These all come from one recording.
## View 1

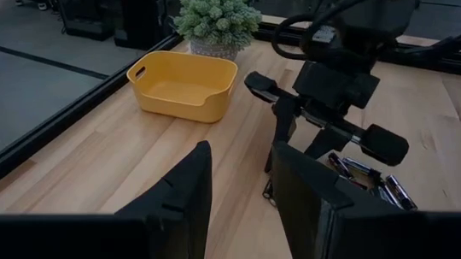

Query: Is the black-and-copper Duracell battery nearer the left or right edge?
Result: right
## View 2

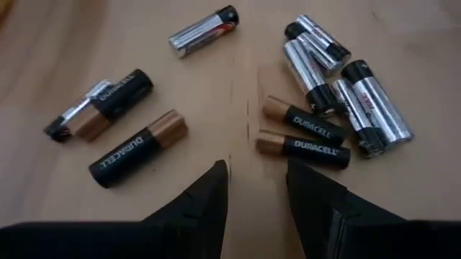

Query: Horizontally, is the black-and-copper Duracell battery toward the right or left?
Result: left
